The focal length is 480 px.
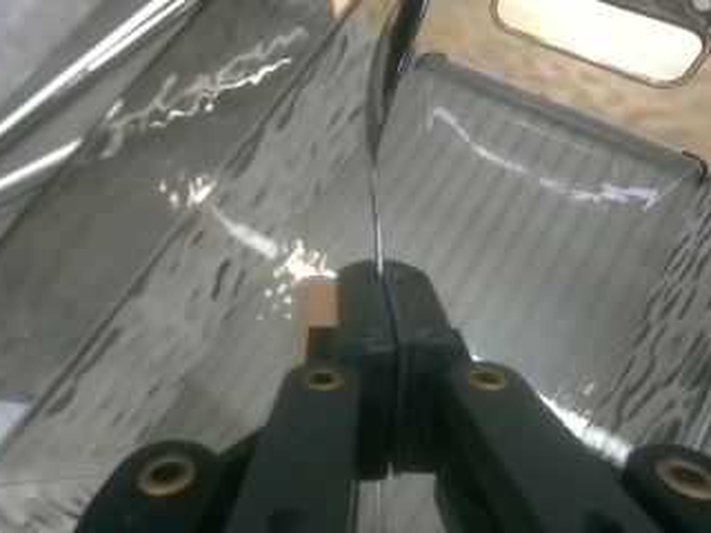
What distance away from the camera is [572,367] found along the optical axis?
0.655 ft

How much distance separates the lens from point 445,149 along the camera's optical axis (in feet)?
0.79

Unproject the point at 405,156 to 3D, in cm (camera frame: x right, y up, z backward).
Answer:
(2.4, 5.4, -24.0)

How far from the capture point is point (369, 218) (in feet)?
0.75

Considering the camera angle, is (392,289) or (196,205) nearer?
(392,289)

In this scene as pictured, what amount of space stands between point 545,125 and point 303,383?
21.5 centimetres

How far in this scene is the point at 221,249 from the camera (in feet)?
0.60

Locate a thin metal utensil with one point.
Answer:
(376,167)

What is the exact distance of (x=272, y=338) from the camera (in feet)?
0.70

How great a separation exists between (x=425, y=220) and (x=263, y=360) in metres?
0.10

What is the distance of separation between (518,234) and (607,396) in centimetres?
7.6

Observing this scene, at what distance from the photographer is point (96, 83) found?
0.28m

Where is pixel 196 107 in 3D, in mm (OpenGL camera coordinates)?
(-69, 69, -206)

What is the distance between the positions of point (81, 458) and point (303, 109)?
5.90 inches

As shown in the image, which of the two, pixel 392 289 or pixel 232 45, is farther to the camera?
pixel 232 45

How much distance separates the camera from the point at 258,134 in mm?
168

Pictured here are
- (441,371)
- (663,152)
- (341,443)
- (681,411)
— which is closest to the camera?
(341,443)

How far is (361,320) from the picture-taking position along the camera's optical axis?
8.6 centimetres
